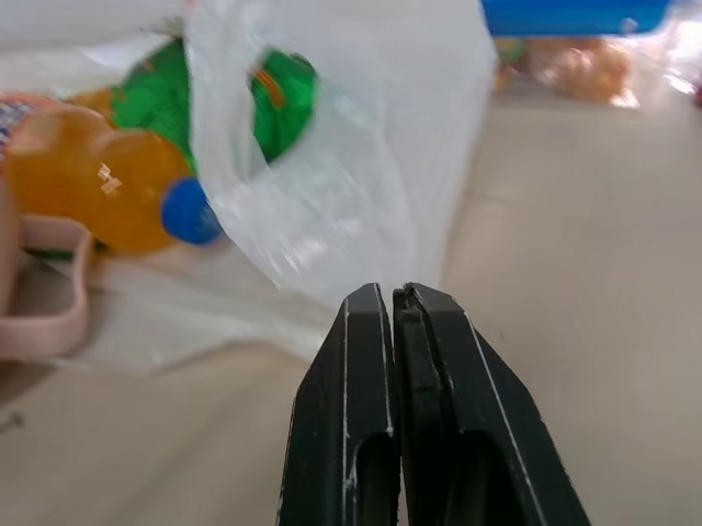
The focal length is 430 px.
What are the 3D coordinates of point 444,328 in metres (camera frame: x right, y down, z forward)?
(0.016, 0.011, 0.071)

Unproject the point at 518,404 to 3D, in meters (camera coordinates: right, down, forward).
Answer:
(0.024, 0.020, 0.060)

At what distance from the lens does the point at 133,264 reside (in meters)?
0.182

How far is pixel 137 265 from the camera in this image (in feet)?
0.595

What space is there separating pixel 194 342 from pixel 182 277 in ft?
0.122

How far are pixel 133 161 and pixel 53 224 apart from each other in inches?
1.56

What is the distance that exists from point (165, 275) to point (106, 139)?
5.9 centimetres

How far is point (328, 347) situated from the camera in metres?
0.070

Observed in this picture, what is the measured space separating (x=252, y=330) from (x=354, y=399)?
90mm

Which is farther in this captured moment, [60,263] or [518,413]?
[60,263]

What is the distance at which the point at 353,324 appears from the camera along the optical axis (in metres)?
0.072

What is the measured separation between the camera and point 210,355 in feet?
0.469

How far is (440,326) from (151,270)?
0.144 metres

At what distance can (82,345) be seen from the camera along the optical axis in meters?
0.151

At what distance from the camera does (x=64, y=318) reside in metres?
0.142

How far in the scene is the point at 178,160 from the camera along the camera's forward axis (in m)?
0.179

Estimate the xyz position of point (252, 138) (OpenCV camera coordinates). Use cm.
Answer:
(-3.8, -5.1, 17.7)

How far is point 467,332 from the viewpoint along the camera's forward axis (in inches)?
2.77

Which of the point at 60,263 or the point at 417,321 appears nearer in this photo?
the point at 417,321
